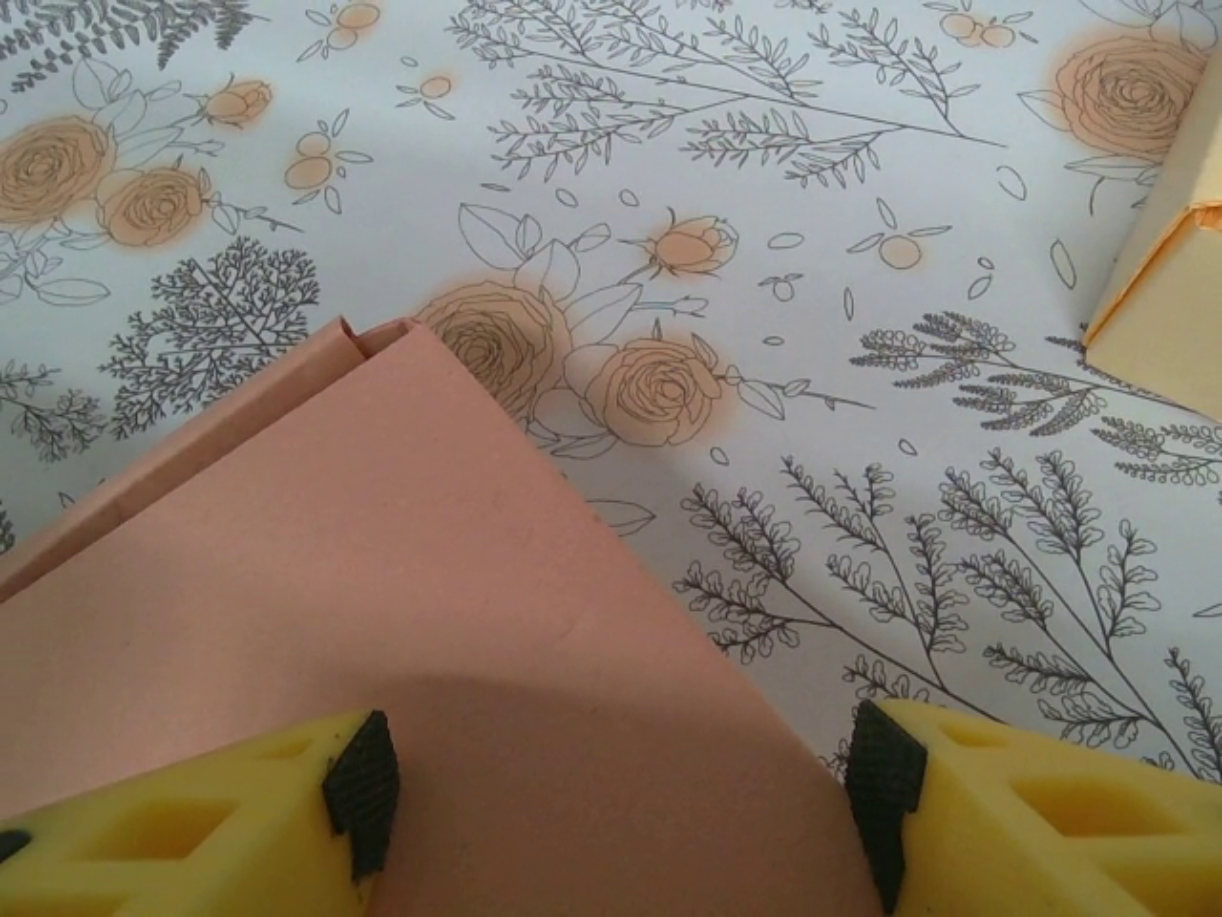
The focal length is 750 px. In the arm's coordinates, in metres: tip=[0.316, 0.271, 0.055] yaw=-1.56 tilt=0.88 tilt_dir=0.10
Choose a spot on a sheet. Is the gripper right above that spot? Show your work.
Sheet: pixel (382, 574)
Where the gripper would land: (626, 742)
Gap right in the image ≈ -0.034 m
Gap up in the image ≈ 0.022 m
Image right, in the arm's axes = (cos(yaw), sin(yaw)) = (cos(-1.56), sin(-1.56)) = (0.011, -1.000)
Image up, in the arm's axes = (-sin(yaw), cos(yaw)) = (1.000, 0.011)
Move = gap right × image right + gap up × image up = -0.034 × (0.011, -1.000) + 0.022 × (1.000, 0.011) = (0.022, 0.034) m
Goal = tip + move = (0.316, 0.271) + (0.022, 0.034) = (0.338, 0.305) m
Length of the move = √(0.022² + 0.034²) = 0.040 m
Lined up (within 0.02 m)? 0.040 ≥ 0.02, so no
